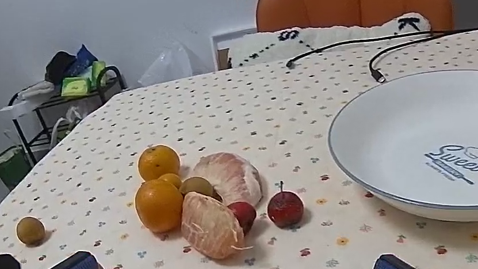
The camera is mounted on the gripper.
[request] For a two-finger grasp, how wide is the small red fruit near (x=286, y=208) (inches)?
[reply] ~1.0 in
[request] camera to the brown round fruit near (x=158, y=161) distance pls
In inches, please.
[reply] ~15.5 in
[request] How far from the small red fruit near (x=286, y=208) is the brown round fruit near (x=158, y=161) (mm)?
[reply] ~145 mm
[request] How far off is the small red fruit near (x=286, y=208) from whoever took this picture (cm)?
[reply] ~30.0 cm
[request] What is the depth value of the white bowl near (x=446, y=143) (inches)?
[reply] ~12.9 in
